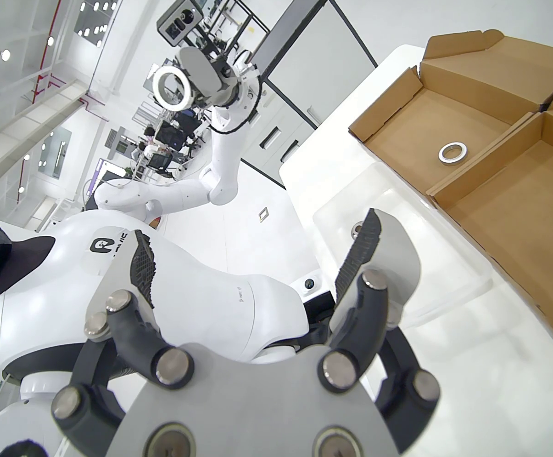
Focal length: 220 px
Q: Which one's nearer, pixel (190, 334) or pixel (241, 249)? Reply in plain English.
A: Pixel (190, 334), it seems.
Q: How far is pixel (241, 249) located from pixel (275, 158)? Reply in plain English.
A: About 1441 mm apart.
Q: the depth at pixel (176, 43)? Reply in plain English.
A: Somewhere near 295 mm.
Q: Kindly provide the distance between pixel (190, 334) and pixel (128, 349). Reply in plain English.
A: Roughly 400 mm in a straight line.
